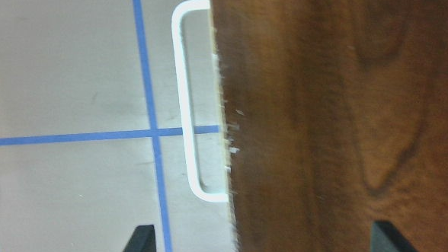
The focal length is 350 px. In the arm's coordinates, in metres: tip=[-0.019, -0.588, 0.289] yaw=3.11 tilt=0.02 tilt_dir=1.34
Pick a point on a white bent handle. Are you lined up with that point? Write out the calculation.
White bent handle: at (199, 4)
Where the gripper would land: (252, 171)
Offset right in the picture ~ -0.053 m
Offset up in the picture ~ 0.141 m
Picture right, in the arm's axes = (cos(yaw), sin(yaw)) = (cos(3.11), sin(3.11)) = (-1.000, 0.032)
Picture up, in the arm's axes = (-sin(yaw), cos(yaw)) = (-0.032, -1.000)
Move = offset right * picture right + offset up * picture up = -0.053 * (-1.000, 0.032) + 0.141 * (-0.032, -1.000) = (0.048, -0.143) m
Target = tip + move = (-0.019, -0.588) + (0.048, -0.143) = (0.029, -0.731) m
Length of the move = sqrt(0.048**2 + (-0.143)**2) = 0.151 m
Lined up (within 0.02 m)? 0.151 >= 0.02, so no
